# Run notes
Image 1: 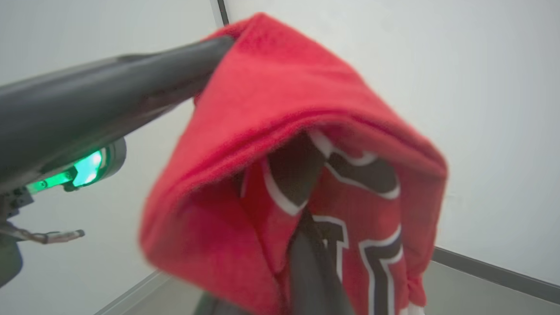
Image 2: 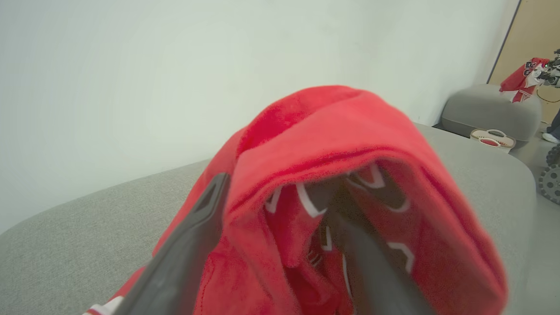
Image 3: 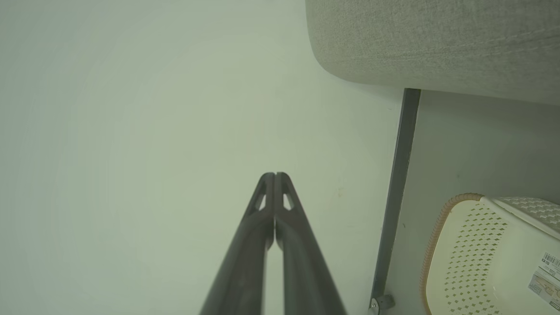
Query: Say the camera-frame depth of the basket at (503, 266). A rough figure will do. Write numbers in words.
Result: forty-one centimetres
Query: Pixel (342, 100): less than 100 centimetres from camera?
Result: yes
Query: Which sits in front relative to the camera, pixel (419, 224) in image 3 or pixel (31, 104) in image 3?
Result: pixel (31, 104) in image 3
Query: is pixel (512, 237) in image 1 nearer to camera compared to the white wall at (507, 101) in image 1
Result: no
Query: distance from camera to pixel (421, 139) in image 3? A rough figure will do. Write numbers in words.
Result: sixty-three centimetres
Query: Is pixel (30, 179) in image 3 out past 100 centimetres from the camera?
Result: no
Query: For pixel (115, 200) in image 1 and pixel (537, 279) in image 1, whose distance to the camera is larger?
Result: pixel (115, 200) in image 1
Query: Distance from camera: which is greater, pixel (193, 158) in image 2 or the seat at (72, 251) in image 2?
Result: pixel (193, 158) in image 2
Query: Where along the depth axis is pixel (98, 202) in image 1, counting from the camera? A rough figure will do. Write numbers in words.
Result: sixty-three centimetres
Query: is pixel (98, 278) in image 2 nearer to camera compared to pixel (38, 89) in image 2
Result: yes
